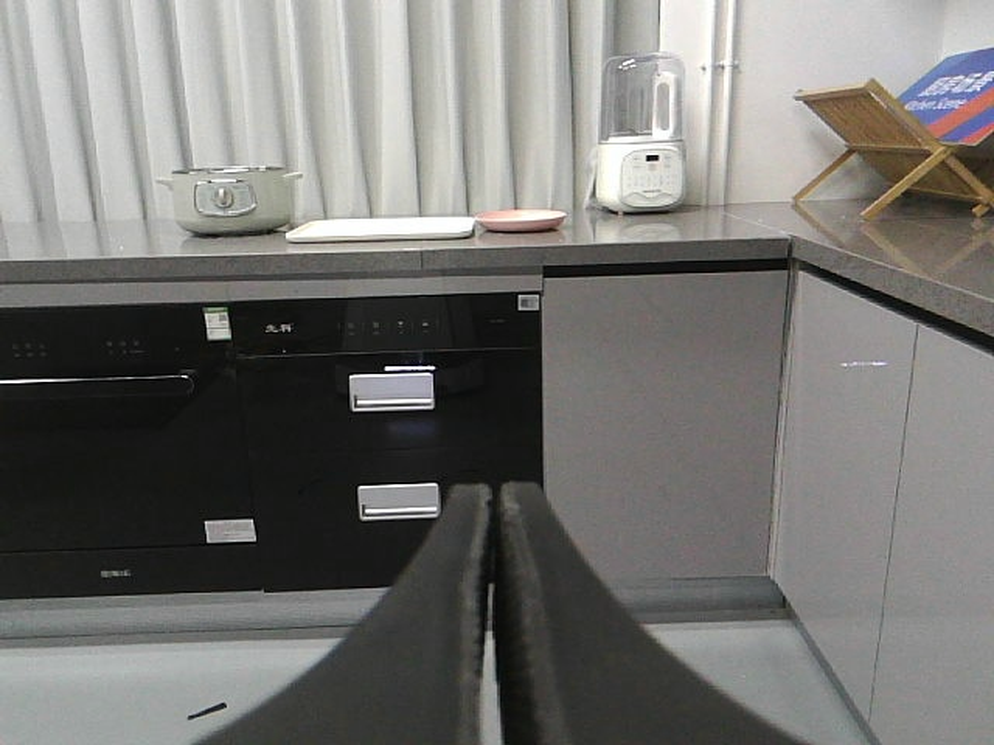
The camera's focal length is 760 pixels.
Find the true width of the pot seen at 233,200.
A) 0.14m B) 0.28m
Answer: A)
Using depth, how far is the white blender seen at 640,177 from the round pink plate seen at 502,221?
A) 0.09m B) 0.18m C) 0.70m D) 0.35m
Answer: D)
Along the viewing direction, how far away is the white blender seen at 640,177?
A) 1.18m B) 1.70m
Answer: B)
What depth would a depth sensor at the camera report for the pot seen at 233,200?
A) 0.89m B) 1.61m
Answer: B)
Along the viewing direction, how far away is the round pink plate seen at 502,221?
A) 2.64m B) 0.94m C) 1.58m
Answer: C)
